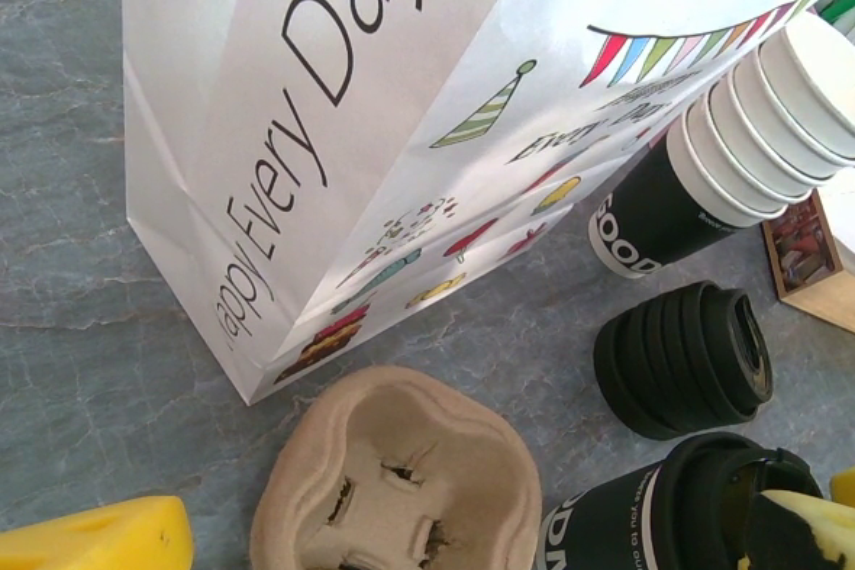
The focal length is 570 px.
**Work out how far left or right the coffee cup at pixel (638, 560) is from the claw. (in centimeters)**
6.5 cm to the right.

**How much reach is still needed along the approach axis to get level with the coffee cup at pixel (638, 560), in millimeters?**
81 mm.

